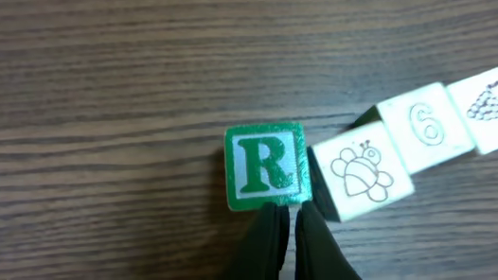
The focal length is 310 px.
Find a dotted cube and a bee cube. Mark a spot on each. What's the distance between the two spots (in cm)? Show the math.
Dotted cube: at (492, 110), depth ≈ 12.4 cm
Bee cube: at (364, 175), depth ≈ 11.2 cm
Offset in the image plane ≈ 6.1 cm
Depth offset = 12.4 - 11.2 = 1.2 cm
Distance = √(offset in the image plane² + depth offset²) = √(6.1² + 1.2²) = 6.2 cm
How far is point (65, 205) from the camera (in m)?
0.130
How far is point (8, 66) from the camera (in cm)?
14.6
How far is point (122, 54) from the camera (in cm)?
15.1
